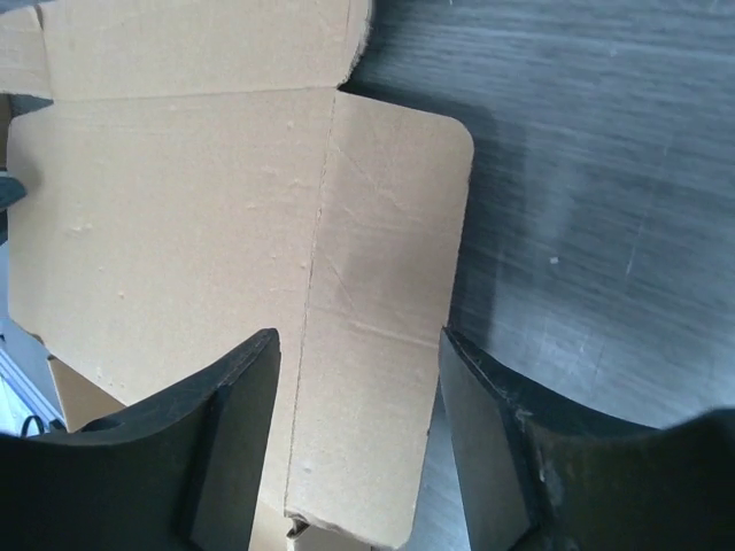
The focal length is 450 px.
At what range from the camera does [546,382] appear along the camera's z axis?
0.17 metres

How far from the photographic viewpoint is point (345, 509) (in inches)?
7.62

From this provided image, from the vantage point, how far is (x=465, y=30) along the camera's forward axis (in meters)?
0.15

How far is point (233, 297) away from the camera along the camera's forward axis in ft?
0.71

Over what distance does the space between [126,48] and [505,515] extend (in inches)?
11.02

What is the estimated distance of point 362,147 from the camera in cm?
16.8

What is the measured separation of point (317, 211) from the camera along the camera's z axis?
7.16 inches

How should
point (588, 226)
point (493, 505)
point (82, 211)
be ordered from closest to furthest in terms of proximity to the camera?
1. point (493, 505)
2. point (588, 226)
3. point (82, 211)

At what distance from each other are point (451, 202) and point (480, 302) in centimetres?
4.3

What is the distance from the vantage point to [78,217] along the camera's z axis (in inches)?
11.63

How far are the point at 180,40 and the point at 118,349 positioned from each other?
0.18 meters

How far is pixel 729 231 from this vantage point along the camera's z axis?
0.12 metres

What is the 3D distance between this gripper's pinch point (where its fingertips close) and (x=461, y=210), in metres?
0.06

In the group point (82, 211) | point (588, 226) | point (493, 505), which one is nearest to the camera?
point (493, 505)

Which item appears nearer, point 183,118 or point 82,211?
point 183,118

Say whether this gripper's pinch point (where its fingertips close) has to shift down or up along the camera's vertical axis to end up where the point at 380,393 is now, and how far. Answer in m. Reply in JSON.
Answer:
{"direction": "down", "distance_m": 0.027}

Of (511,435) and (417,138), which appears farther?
(417,138)

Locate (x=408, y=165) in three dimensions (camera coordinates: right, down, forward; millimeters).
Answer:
(17, -41, 160)

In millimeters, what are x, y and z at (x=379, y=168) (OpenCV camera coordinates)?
(7, -41, 166)

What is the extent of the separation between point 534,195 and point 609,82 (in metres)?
0.04

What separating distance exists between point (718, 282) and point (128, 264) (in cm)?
27.8

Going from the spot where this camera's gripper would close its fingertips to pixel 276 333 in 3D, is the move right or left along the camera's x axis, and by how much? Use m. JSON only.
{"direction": "left", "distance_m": 0.025}

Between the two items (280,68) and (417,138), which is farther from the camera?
(280,68)

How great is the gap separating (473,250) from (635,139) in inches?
2.49

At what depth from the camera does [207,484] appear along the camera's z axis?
8.0cm

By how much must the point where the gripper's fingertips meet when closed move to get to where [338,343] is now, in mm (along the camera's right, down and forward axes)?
(-7, 8, 37)

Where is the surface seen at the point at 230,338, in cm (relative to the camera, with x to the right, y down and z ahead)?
(-6.5, 2.8, 22.2)
